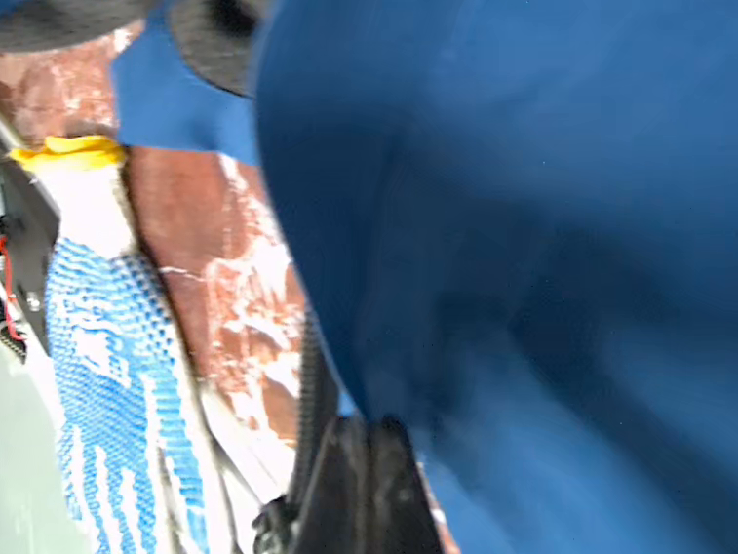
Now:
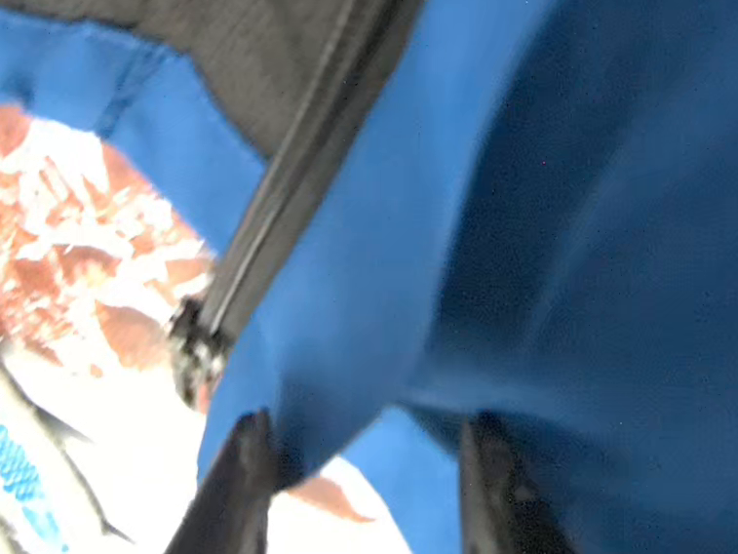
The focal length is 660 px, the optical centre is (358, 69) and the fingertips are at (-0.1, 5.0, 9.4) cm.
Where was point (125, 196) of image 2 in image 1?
[292, 309]
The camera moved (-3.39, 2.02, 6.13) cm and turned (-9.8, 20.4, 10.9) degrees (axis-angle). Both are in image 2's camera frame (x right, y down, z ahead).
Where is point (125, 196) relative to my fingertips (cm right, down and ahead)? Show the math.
Same point in image 1: (292, 309)
Lens distortion: small, but non-square pixels can throw off triangulation
Estimated depth ≈ 12.6 cm
Right of the camera = (x - centre x) * depth / focal length = (125 - 358) * 12.6 / 660 = -4.4 cm
Down from the camera = (y - centre y) * depth / focal length = (196 - 69) * 12.6 / 660 = 2.4 cm
From the fingertips = (right, down, depth) - fingertips = (-4.4, 2.4, 12.6) - (-0.1, 5.0, 9.4) = (-4.3, -2.6, 3.2) cm
Would the fingertips close on that exact spot? no
